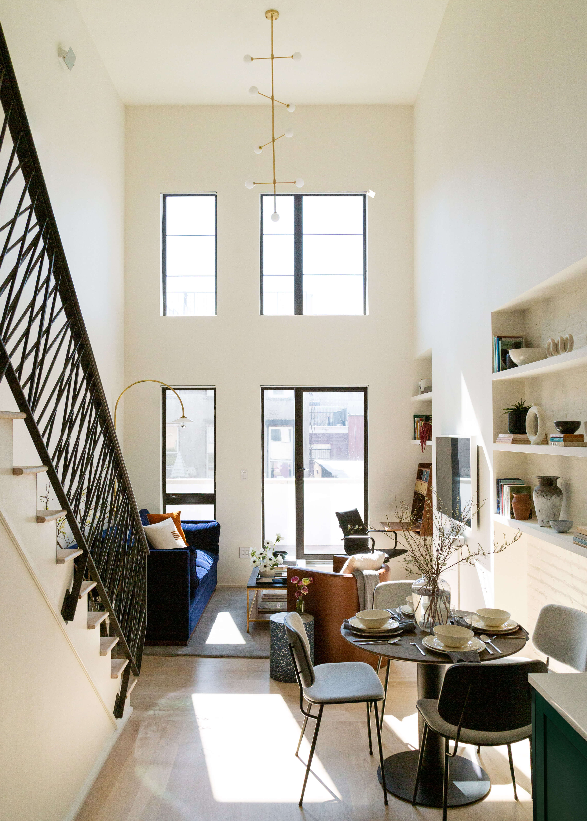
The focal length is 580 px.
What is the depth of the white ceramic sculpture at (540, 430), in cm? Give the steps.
Endpoints: (534, 403), (536, 444)
True span: about 25.0 cm
Apparent span = sqrt((536 - 534)^2 + (444 - 403)^2) = 41 px
Depth = focal length * true span / apparent span = 580 * 25.0 / 41 = 353.7 cm
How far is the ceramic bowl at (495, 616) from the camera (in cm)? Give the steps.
Endpoints: (476, 613), (510, 614)
True span: about 17.9 cm
Apparent span = sqrt((510 - 476)^2 + (614 - 613)^2) = 34 px
Depth = focal length * true span / apparent span = 580 * 17.9 / 34 = 305.4 cm
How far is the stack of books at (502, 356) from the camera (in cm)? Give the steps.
Endpoints: (496, 335), (496, 372)
True span: about 25.2 cm
Apparent span = 372 - 335 = 37 px
Depth = focal length * true span / apparent span = 580 * 25.2 / 37 = 395.0 cm
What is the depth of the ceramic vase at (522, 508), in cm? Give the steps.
Endpoints: (521, 493), (521, 520)
True span: about 17.7 cm
Apparent span = 520 - 493 = 27 px
Depth = focal length * true span / apparent span = 580 * 17.7 / 27 = 380.2 cm
